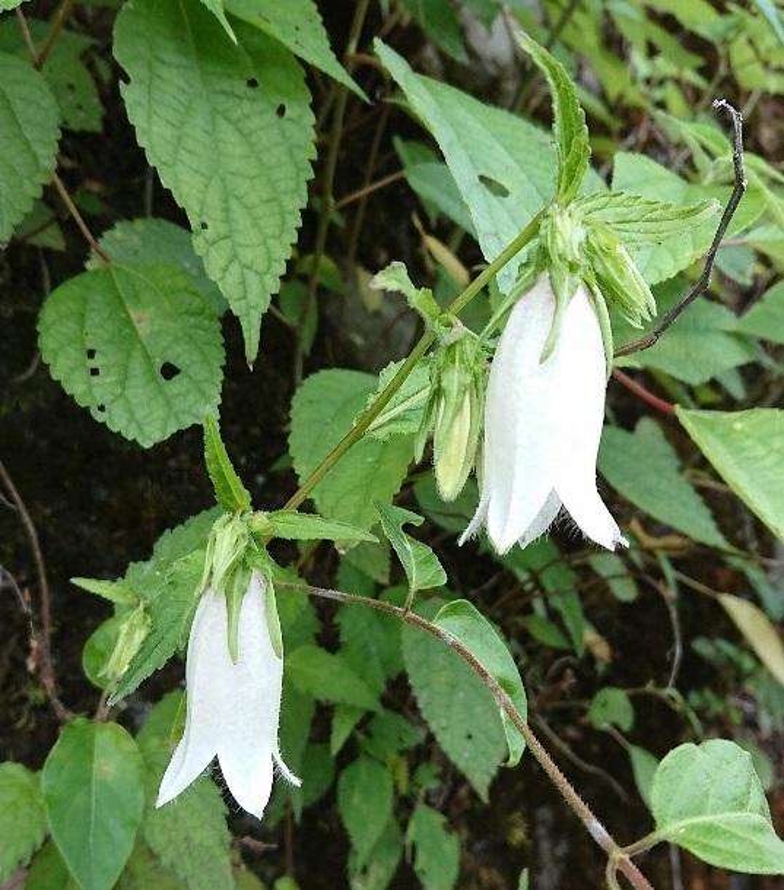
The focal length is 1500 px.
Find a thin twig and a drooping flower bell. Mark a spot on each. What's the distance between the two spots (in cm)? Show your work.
Thin twig: at (714, 243), depth ≈ 28.2 cm
Drooping flower bell: at (231, 681), depth ≈ 26.0 cm
Offset across the image ≈ 11.9 cm
Depth offset = 28.2 − 26.0 = 2.2 cm
Total distance = √(offset across the image² + depth offset²) = √(11.9² + 2.2²) = 12.1 cm
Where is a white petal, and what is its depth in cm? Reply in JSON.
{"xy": [521, 420], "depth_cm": 24.8}
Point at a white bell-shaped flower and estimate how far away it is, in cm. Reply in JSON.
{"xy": [545, 424], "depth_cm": 24.7}
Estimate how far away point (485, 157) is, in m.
0.341
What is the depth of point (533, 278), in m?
0.248
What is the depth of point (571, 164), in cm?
24.6
